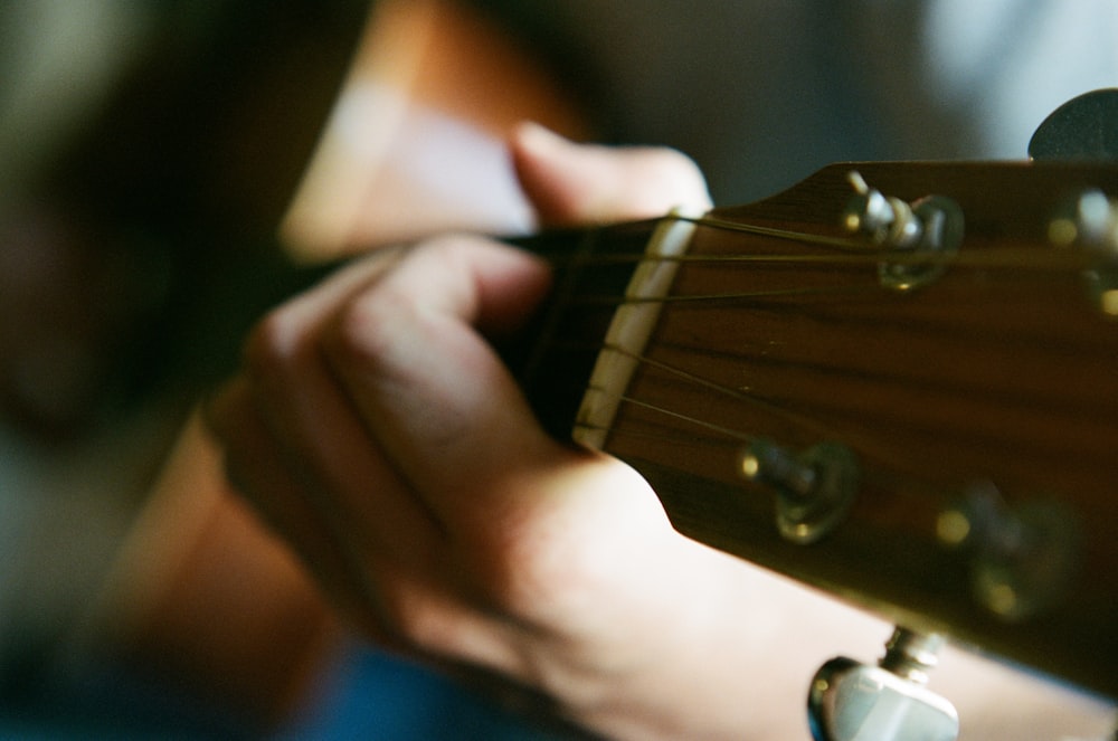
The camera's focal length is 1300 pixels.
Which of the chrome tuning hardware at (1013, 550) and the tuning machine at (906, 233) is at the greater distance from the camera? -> tuning machine
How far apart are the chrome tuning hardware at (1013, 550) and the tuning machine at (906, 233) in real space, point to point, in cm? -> 6.7
